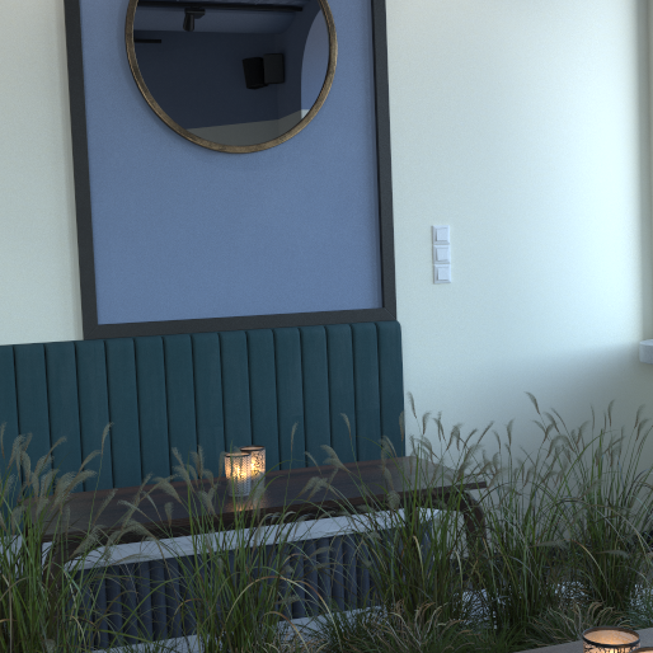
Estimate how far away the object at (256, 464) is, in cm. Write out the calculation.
Opposite edges: (249, 445), (262, 482)
Actual size ≈ 11.5 cm
Apparent size = √((262 − 249)² + (482 − 445)²) = 39 px
Focal length ≈ 1130 px
Distance = focal length × actual size ÷ apparent size = 1130 × 11.5 ÷ 39 = 333.2 cm
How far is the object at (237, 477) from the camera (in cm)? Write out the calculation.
Opposite edges: (238, 450), (242, 498)
Actual size ≈ 13.7 cm
Apparent size = √((242 − 238)² + (498 − 450)²) = 48 px
Distance = focal length × actual size ÷ apparent size = 1130 × 13.7 ÷ 48 = 322.5 cm
